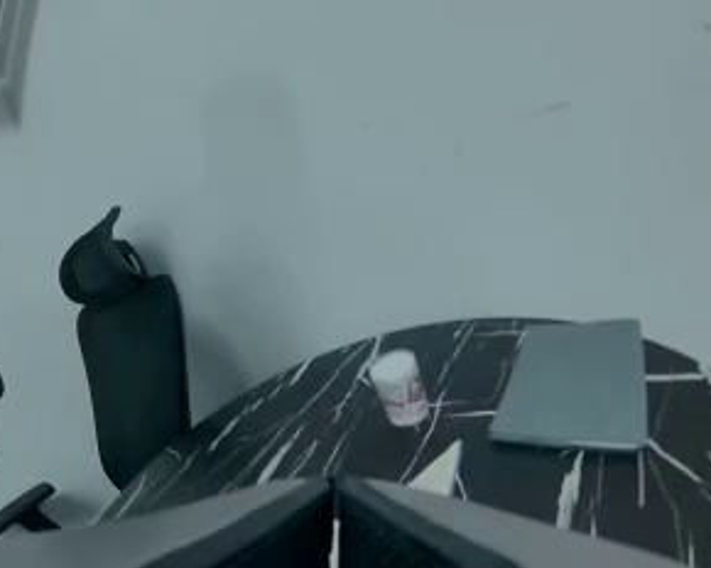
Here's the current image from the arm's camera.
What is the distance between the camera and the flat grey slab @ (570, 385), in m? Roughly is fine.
Approx. 0.36 m

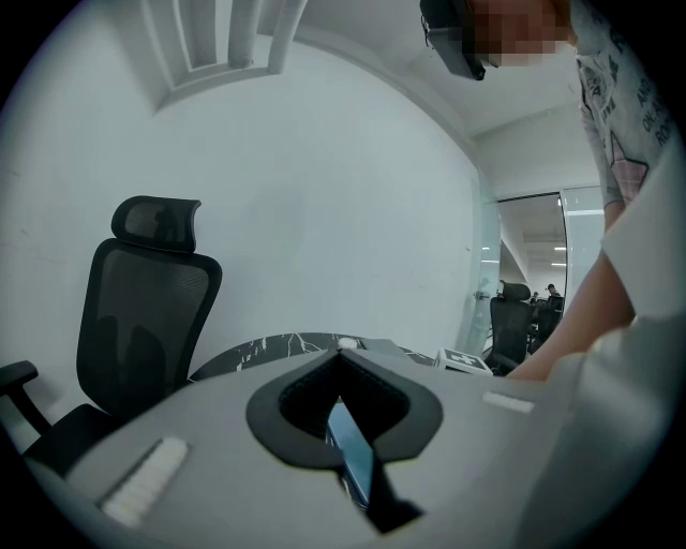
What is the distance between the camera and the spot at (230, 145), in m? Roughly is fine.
Approx. 0.49 m

